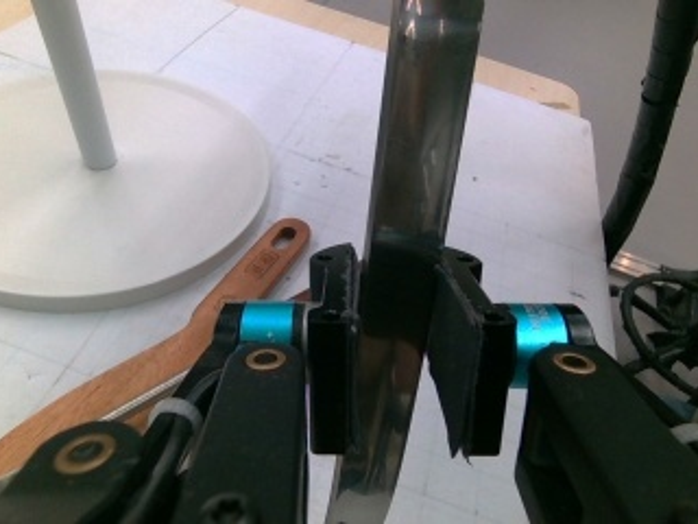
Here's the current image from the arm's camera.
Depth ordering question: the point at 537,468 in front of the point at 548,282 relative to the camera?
Yes.
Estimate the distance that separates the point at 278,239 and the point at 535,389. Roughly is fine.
About 230 mm, straight-line.
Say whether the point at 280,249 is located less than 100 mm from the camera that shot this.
No.
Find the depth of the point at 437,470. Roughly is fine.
Somewhere near 220 mm.
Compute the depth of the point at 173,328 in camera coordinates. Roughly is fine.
Looks like 241 mm.
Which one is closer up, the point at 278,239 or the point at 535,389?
The closer one is the point at 535,389.
